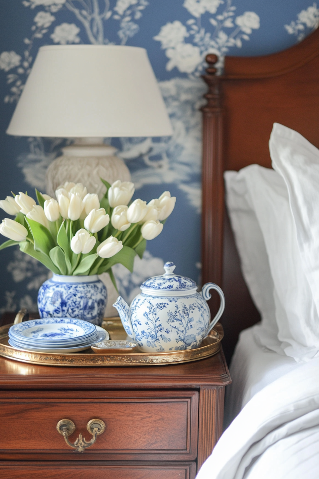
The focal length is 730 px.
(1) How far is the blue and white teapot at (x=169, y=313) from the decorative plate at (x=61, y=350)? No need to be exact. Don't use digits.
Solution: Twenty-three centimetres.
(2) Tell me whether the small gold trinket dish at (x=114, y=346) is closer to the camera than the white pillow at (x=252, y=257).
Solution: Yep.
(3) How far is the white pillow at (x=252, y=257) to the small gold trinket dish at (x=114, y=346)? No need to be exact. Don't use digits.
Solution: Fifty-six centimetres.
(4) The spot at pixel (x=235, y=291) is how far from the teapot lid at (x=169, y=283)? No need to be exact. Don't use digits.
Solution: Fifty-one centimetres.
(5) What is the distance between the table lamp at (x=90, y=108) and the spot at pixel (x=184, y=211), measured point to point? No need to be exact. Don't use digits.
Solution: Fifty centimetres.
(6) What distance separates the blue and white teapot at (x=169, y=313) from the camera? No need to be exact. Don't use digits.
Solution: One hundred forty-nine centimetres.
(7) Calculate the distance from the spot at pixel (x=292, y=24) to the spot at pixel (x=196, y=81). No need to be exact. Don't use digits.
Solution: Thirty centimetres.
